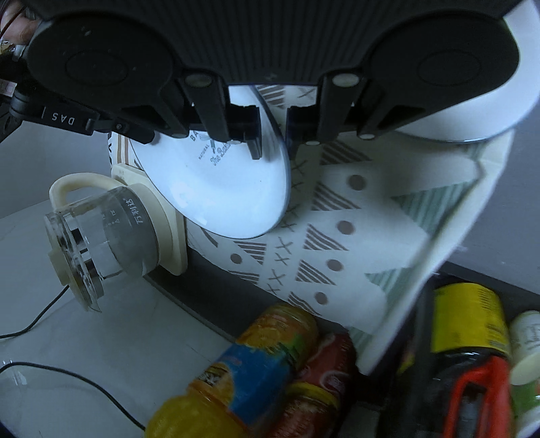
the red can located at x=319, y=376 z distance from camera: 22.1 centimetres
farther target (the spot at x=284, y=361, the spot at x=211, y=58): the spot at x=284, y=361
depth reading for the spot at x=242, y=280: 33.3 centimetres
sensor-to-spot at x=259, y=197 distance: 18.7 centimetres
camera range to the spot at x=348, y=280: 25.0 centimetres
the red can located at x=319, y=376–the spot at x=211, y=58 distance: 27.9 centimetres
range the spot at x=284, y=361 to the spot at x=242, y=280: 13.2 centimetres
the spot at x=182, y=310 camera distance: 38.1 centimetres
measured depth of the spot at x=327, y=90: 6.4 centimetres
